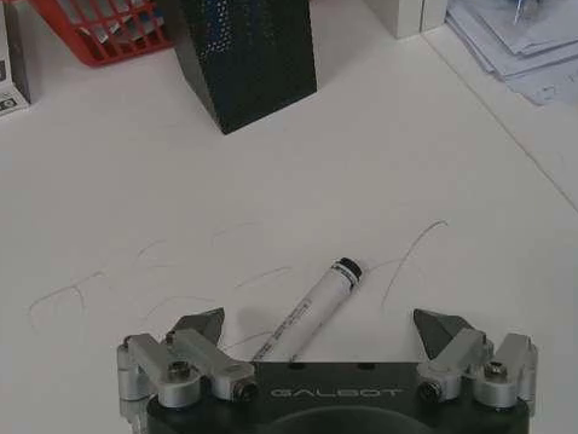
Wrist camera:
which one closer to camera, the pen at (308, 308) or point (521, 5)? pen at (308, 308)
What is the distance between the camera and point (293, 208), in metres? 0.263
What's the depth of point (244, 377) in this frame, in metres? 0.120
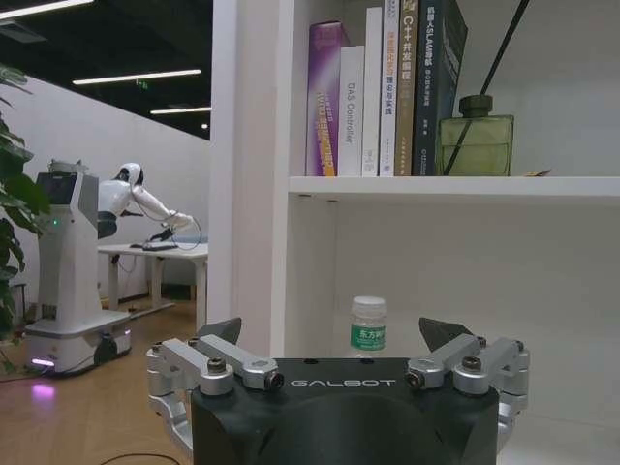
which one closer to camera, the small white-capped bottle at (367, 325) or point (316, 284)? small white-capped bottle at (367, 325)
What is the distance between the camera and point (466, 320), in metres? 0.605
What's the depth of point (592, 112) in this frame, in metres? 0.541
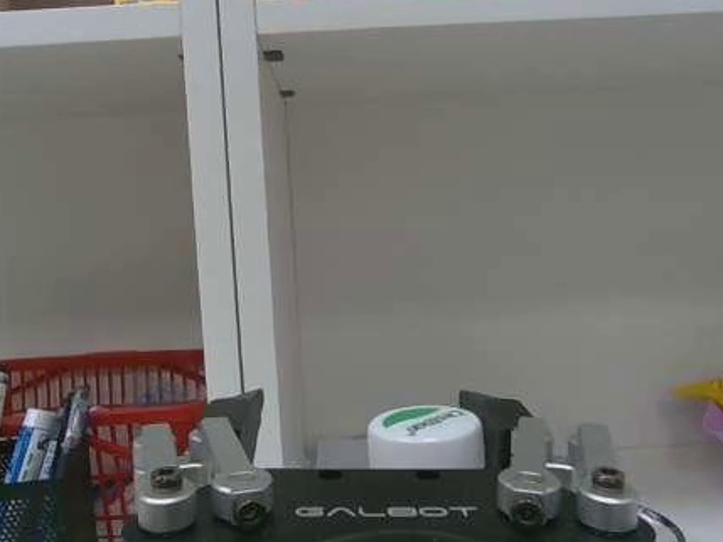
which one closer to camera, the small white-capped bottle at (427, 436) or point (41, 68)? small white-capped bottle at (427, 436)
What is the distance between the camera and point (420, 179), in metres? 0.574
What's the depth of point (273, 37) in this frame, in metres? 0.338
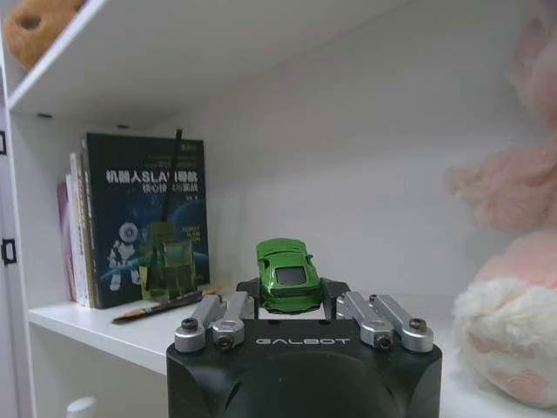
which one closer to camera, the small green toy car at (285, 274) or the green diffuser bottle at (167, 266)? small green toy car
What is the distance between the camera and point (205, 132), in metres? 0.593
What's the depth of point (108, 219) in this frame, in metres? 0.495
